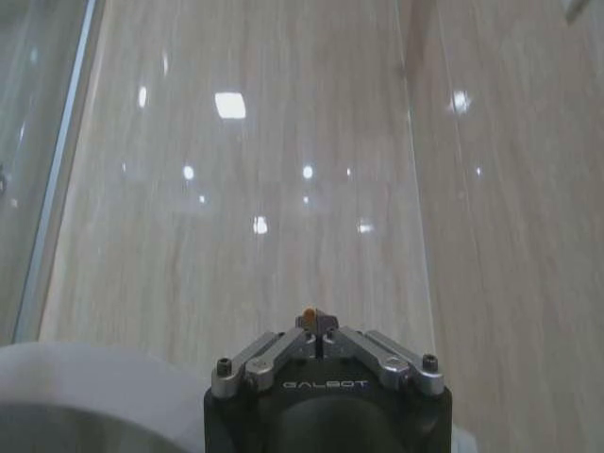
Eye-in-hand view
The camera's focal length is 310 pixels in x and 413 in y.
Q1. How far is pixel [117, 304] from where the picture was taken?
Options: 154 cm | 76 cm | 220 cm | 108 cm
A1. 76 cm

Q2. What's the distance between pixel [388, 44] and pixel [46, 226]?
Options: 55 cm | 205 cm | 28 cm | 106 cm
A2. 106 cm

Q3. What's the depth to pixel [117, 224]?
Options: 175 cm | 81 cm | 38 cm
A3. 81 cm

Q4. Depth to pixel [405, 293], please.
Options: 699 cm | 334 cm | 159 cm | 76 cm
A4. 76 cm

Q5. What is the distance between the camera and pixel [172, 146]?
Options: 87 cm | 57 cm | 132 cm
A5. 87 cm

Q6. From the camera's point of view, is pixel [388, 44] more than 48 cm away?
Options: Yes | No
A6. Yes

